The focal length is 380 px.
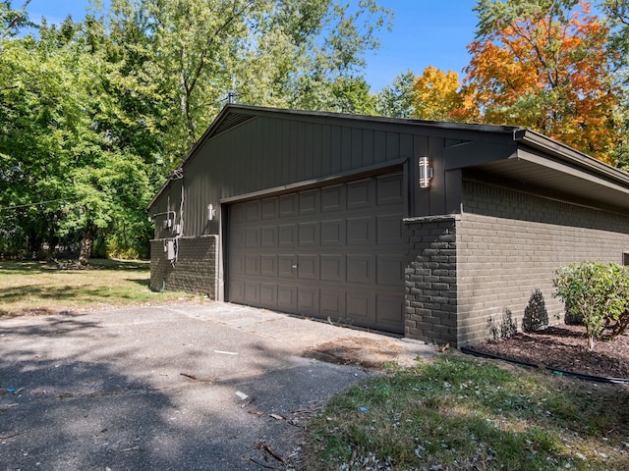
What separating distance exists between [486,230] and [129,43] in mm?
20428

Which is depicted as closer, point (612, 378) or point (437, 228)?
point (612, 378)

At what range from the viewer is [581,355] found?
436 cm

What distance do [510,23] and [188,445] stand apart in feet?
52.0

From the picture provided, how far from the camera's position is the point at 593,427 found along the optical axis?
2639mm

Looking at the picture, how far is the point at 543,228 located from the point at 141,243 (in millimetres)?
27361

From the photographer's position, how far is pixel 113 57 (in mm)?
19250

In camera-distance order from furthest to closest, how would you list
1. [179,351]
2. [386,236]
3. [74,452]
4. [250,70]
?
[250,70] > [386,236] > [179,351] > [74,452]

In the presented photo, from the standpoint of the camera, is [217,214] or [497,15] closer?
[217,214]

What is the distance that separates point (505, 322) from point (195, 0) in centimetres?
1763

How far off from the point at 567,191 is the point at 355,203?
3.68 meters

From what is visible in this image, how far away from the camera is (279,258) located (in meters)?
7.72

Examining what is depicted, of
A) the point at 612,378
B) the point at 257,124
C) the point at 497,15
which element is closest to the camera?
the point at 612,378

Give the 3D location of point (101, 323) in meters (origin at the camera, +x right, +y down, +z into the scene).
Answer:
(-3.54, 1.46, 6.34)

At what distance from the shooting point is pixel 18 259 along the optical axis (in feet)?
76.8

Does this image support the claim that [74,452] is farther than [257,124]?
No

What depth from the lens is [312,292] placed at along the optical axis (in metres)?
6.97

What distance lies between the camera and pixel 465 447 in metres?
2.30

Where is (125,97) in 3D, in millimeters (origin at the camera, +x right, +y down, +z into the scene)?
(-9372, -6840, 18891)

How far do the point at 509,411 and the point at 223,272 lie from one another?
735cm

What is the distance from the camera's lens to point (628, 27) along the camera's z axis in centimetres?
1173

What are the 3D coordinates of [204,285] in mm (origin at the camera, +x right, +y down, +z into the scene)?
(-2741, 1242, 9539)

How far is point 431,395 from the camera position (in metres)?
3.12
